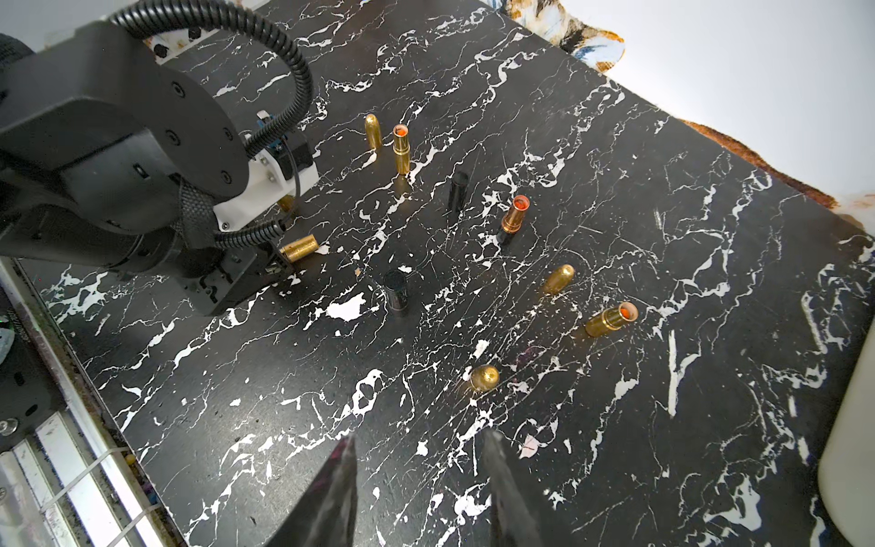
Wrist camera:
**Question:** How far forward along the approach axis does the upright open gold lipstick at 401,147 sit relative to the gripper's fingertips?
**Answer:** about 12.2 in

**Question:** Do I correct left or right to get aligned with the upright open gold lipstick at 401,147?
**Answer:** left

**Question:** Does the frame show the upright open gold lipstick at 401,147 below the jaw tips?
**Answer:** no

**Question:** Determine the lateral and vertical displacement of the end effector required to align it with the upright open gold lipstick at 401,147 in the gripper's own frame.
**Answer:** left by 1.1 in, up by 2.1 in

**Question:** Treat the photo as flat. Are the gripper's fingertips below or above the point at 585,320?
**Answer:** below

